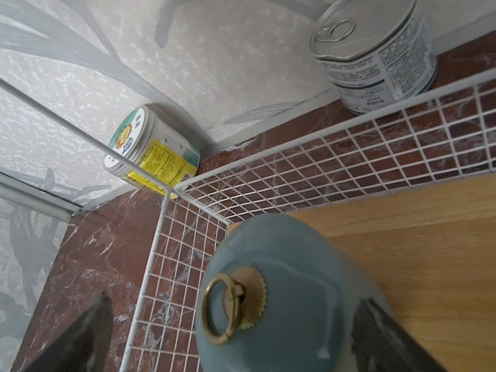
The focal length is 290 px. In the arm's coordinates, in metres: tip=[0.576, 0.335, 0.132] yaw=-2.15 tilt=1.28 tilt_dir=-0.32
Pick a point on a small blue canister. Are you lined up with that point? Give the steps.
Small blue canister: pixel (283, 289)
Where the gripper would land if lowered vertically: (266, 320)
Gap right in the picture ≈ 0.007 m
Gap up in the picture ≈ 0.009 m
Picture right, in the arm's axes = (cos(yaw), sin(yaw)) = (cos(-2.15), sin(-2.15)) = (-0.547, -0.837)
Picture up, in the arm's axes = (-sin(yaw), cos(yaw)) = (0.837, -0.547)
Move = gap right × picture right + gap up × picture up = 0.007 × (-0.547, -0.837) + 0.009 × (0.837, -0.547) = (0.004, -0.011) m
Goal = tip + move = (0.576, 0.335) + (0.004, -0.011) = (0.580, 0.324) m
Length of the move = √(0.004² + (-0.011)²) = 0.012 m
Lined up (within 0.02 m)? 0.012 < 0.02, so yes
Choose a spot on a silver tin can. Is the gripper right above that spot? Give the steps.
Silver tin can: pixel (371, 44)
Where the gripper would land if lowered vertically: (266, 320)
Gap right in the picture ≈ 0.071 m
Gap up in the picture ≈ 0.148 m
Picture right, in the arm's axes = (cos(yaw), sin(yaw)) = (cos(-2.15), sin(-2.15)) = (-0.547, -0.837)
Picture up, in the arm's axes = (-sin(yaw), cos(yaw)) = (0.837, -0.547)
Move = gap right × picture right + gap up × picture up = 0.071 × (-0.547, -0.837) + 0.148 × (0.837, -0.547) = (0.085, -0.140) m
Goal = tip + move = (0.576, 0.335) + (0.085, -0.140) = (0.661, 0.195) m
Length of the move = √(0.085² + (-0.140)²) = 0.164 m
Lined up (within 0.02 m)? 0.164 ≥ 0.02, so no
